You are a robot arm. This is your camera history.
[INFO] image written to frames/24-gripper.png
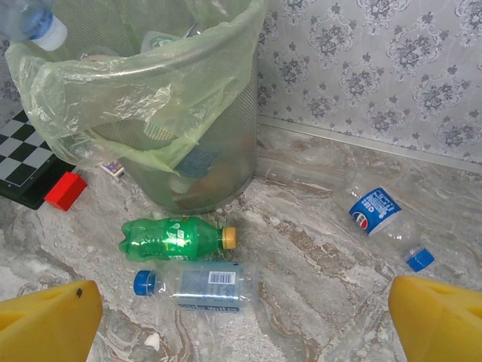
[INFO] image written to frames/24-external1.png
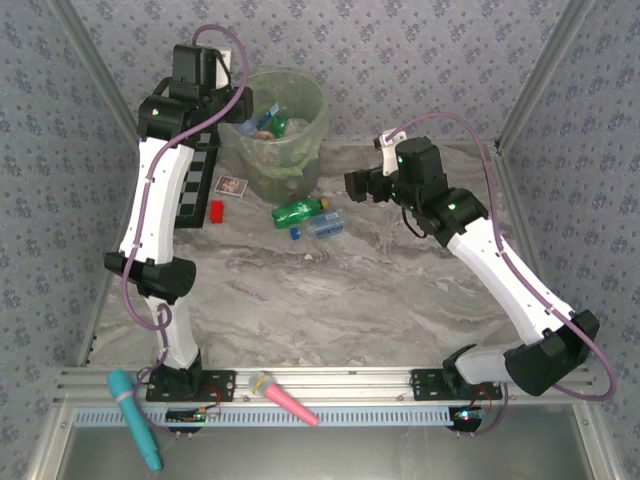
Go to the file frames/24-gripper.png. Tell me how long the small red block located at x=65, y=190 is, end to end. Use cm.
Approximately 6.4 centimetres.
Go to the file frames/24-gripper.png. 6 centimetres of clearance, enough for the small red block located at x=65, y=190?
yes
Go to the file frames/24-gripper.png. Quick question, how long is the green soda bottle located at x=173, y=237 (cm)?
I make the green soda bottle located at x=173, y=237 about 15.6 centimetres.
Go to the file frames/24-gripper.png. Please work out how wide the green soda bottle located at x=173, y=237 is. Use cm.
Roughly 5.5 centimetres.
